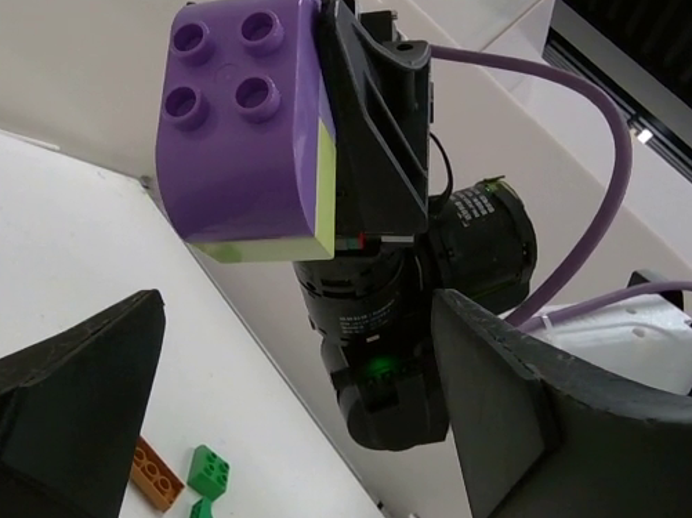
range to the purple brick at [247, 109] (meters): 0.10
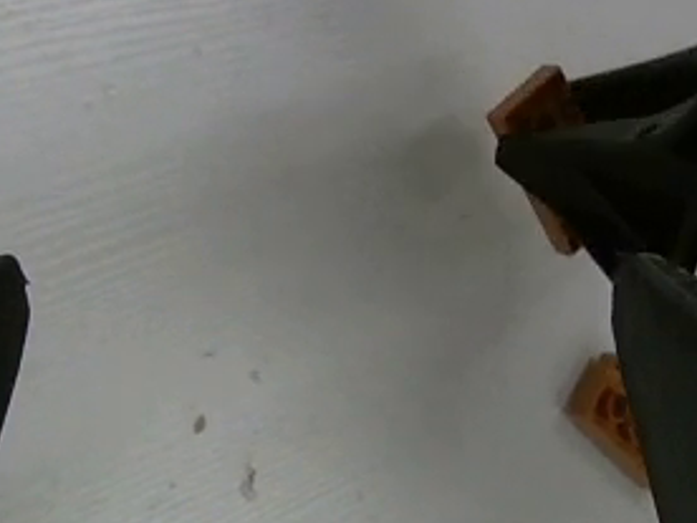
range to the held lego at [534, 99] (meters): 0.34
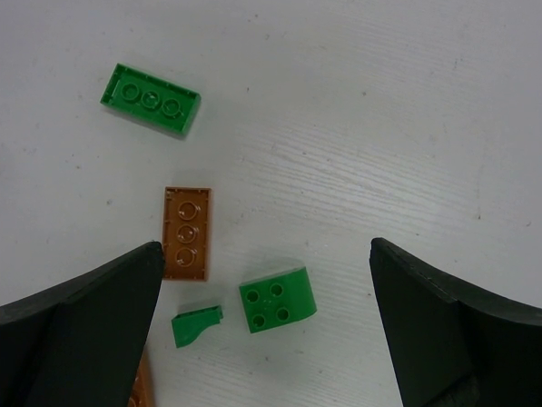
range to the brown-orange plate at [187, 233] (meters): 0.25
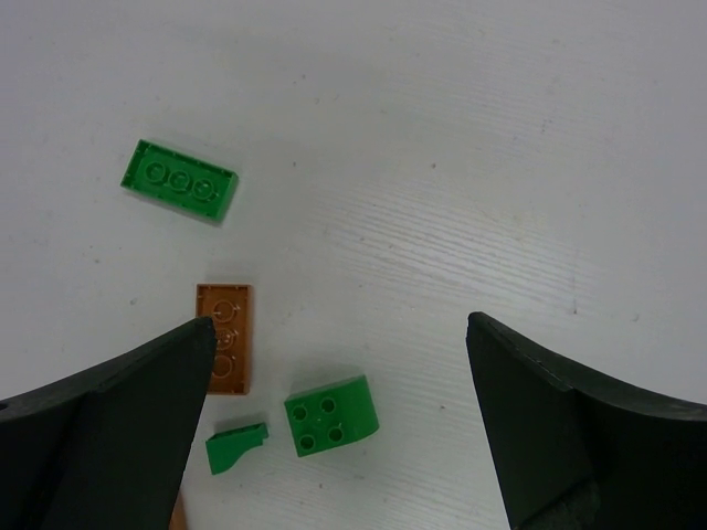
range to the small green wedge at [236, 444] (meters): 0.24
